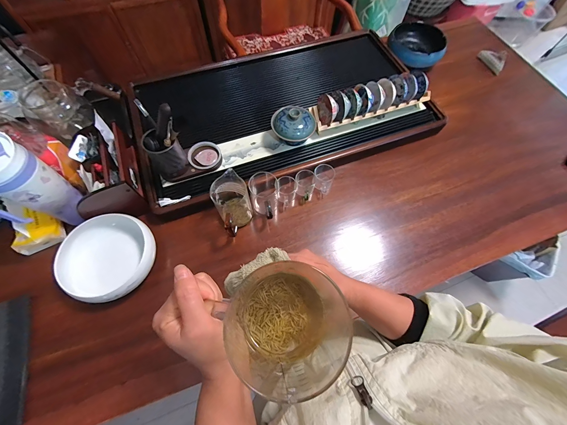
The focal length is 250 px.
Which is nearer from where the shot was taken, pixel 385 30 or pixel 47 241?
pixel 47 241

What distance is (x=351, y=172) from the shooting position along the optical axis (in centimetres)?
73.6

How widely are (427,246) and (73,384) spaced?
0.849m

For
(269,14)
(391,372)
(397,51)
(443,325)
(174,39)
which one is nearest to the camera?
(391,372)

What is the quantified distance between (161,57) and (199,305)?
219.3 cm

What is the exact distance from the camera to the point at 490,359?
0.663 feet

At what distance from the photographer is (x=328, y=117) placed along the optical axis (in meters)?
0.726

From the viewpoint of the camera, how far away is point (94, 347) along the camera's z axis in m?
0.519

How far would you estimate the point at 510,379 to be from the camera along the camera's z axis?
18.9cm

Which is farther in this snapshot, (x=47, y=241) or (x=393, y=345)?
(x=47, y=241)

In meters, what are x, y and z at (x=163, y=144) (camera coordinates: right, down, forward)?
(-0.267, -0.151, 0.554)

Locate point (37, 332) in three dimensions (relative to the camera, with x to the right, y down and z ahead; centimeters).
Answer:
(-52.2, 25.5, 52.6)

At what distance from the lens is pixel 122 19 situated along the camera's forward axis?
1572mm

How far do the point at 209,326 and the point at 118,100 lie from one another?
809 millimetres

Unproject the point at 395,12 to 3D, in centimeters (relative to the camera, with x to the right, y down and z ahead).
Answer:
(95.2, -169.3, 210.2)

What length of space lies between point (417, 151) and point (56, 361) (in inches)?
42.22

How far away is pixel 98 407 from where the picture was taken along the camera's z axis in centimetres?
48.1

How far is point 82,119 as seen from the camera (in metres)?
0.698

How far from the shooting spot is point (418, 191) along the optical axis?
0.730m

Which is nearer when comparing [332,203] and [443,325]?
[443,325]

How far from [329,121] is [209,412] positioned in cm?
68.2

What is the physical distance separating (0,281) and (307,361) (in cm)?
75.7

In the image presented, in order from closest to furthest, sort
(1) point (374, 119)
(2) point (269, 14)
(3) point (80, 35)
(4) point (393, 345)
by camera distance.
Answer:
(4) point (393, 345) < (1) point (374, 119) < (2) point (269, 14) < (3) point (80, 35)
